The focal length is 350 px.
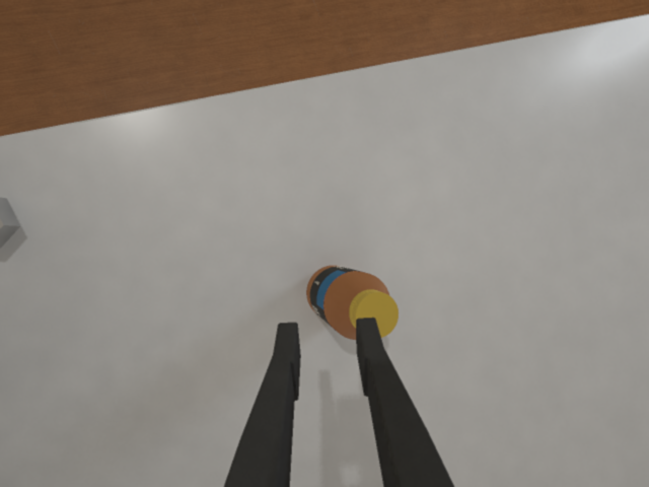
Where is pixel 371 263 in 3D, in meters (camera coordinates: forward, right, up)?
(0.332, 0.045, -0.019)

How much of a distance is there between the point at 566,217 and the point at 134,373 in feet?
1.53

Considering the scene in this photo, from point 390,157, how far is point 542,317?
0.25 meters

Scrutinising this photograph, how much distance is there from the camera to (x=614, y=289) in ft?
1.36

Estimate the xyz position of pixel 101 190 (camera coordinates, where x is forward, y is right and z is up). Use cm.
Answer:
(27.2, -17.5, 4.2)

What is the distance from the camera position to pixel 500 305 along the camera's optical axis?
37.2cm

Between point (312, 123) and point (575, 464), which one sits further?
point (575, 464)

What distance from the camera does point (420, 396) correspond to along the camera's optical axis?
34.8cm

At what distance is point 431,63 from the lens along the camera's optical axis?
0.35 meters

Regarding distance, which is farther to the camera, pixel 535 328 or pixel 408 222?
pixel 535 328

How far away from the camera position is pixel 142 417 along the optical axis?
0.924 ft

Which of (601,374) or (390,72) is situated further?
(601,374)

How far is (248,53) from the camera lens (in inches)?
37.32

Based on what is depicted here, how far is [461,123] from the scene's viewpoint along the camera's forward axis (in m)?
0.36

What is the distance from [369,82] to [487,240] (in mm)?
202

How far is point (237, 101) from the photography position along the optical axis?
0.977 ft

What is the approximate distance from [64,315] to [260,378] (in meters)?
0.16
